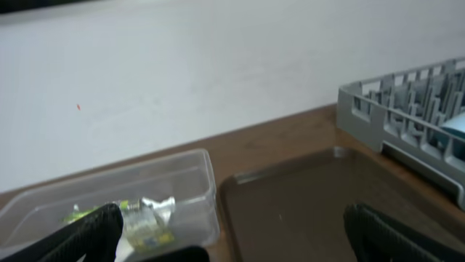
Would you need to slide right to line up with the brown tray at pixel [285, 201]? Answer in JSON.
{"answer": true}

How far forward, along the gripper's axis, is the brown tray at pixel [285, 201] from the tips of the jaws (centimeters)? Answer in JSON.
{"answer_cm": 24}

